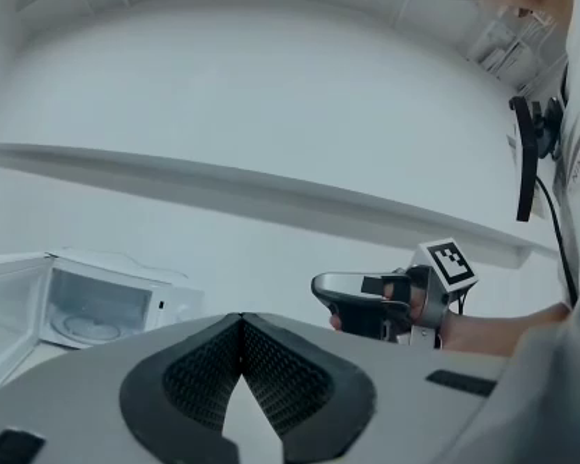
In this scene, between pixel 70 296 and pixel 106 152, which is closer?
pixel 70 296

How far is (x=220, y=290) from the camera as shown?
85.5 centimetres

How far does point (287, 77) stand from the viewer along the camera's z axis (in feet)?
2.990

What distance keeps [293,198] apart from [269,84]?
580 millimetres

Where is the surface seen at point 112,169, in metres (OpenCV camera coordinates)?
(-0.941, -0.329, 0.838)

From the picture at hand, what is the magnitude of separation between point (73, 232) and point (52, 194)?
344 mm

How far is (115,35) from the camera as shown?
2.655 feet

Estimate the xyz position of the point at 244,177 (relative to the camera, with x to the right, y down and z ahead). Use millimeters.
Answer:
(-190, -234, 866)

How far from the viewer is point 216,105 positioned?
32.32 inches

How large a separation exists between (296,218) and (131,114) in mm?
962

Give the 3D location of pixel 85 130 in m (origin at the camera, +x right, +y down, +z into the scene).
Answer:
(-1.037, -0.525, 0.687)

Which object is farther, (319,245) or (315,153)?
(319,245)

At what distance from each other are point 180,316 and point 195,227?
1.510 feet

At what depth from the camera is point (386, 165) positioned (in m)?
0.907

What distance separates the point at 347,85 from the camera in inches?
37.83

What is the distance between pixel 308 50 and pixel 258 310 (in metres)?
1.388

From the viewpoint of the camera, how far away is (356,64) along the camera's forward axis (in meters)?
1.006

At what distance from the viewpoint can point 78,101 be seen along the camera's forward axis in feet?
2.289

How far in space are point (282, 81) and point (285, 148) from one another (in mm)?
403

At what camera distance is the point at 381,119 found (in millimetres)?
952

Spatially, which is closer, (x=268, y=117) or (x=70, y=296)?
(x=70, y=296)
